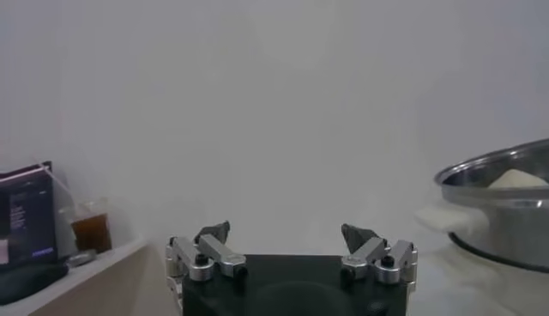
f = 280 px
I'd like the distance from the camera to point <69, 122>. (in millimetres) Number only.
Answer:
711
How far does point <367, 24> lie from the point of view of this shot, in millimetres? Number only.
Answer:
630
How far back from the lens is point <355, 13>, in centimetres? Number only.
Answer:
63.2
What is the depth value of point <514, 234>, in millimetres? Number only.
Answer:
250
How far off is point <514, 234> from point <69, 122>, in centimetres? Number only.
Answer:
88.2
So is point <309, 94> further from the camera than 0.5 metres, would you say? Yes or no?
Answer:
yes
